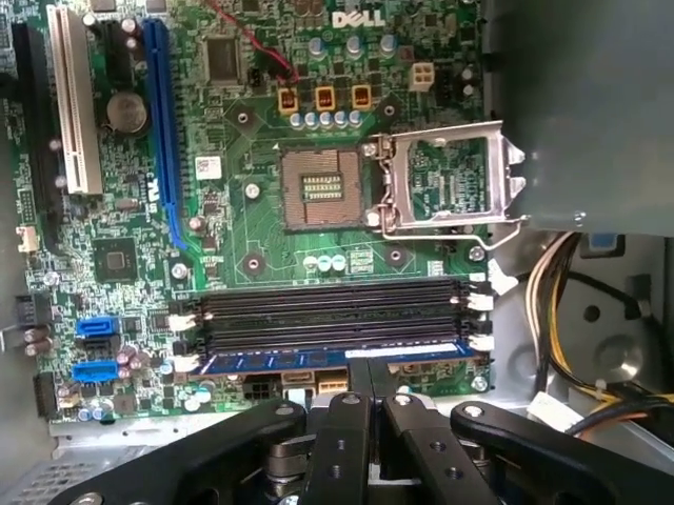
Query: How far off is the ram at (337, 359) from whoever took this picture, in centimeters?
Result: 20.6
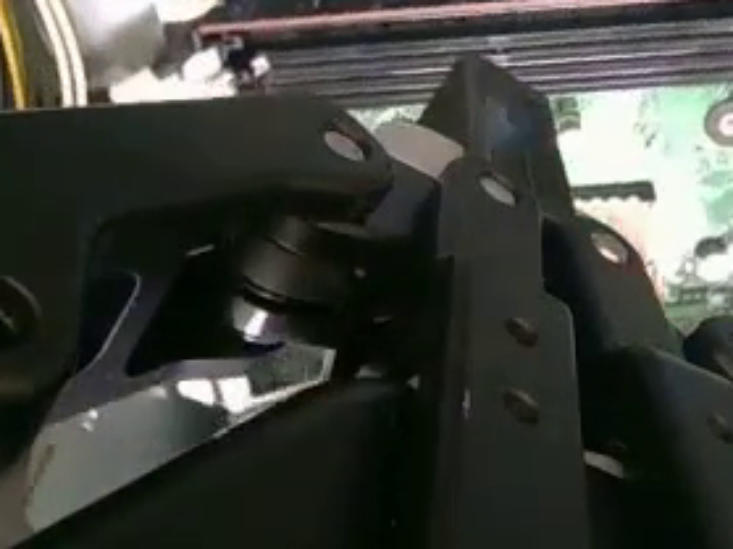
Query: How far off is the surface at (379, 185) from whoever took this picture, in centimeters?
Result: 11.3
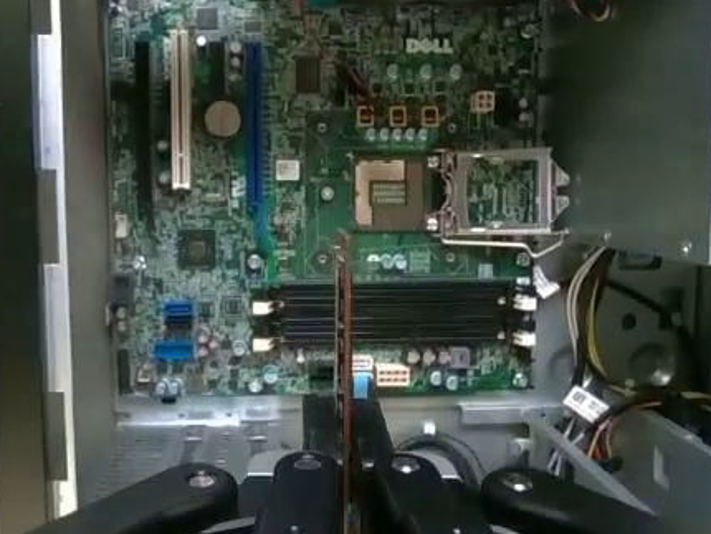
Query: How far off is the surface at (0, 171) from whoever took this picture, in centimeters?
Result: 20.4
